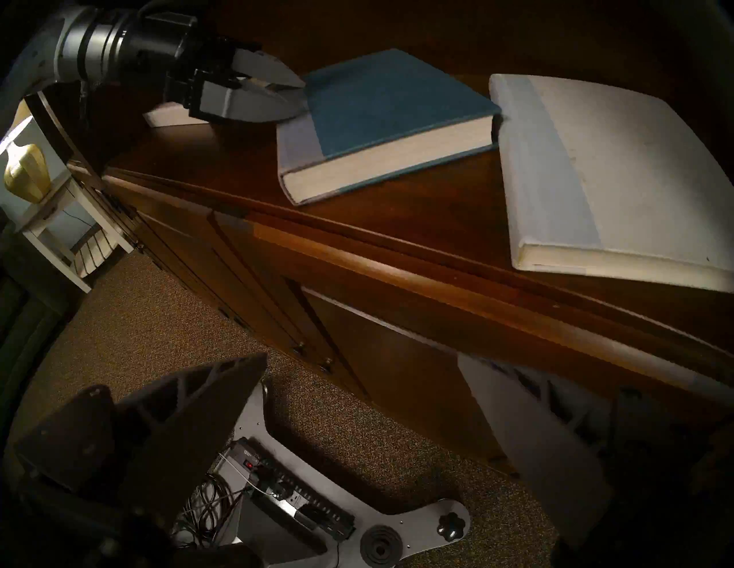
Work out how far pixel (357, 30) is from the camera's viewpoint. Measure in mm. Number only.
323
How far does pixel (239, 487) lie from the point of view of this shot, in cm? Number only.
64.9
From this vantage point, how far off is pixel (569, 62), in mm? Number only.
231
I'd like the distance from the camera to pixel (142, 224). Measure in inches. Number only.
19.2
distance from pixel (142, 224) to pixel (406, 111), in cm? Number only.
54.2
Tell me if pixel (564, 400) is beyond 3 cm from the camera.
yes
